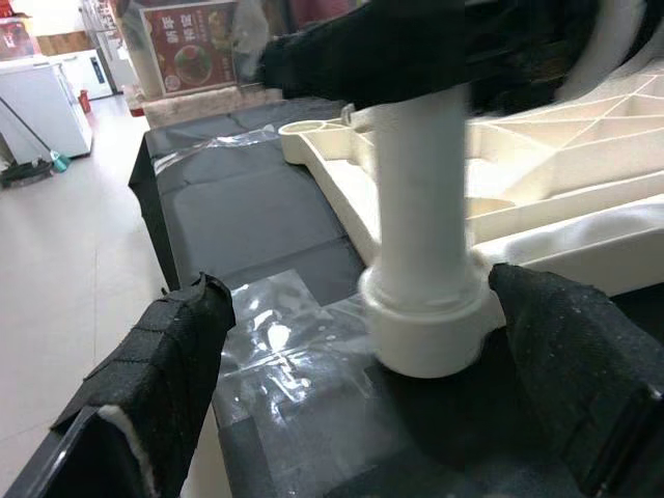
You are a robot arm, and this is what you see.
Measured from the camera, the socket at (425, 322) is 16.8 centimetres away.
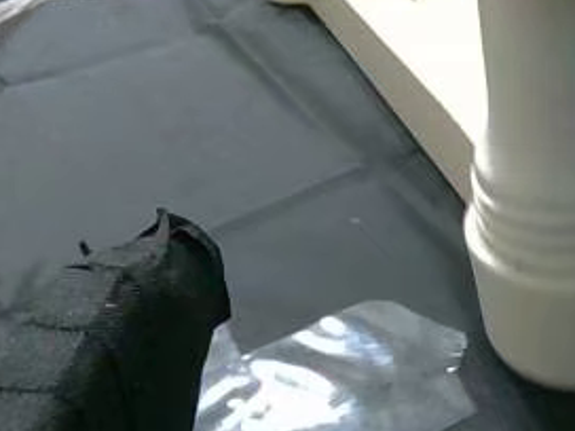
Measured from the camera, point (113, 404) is 7.7 centimetres away.
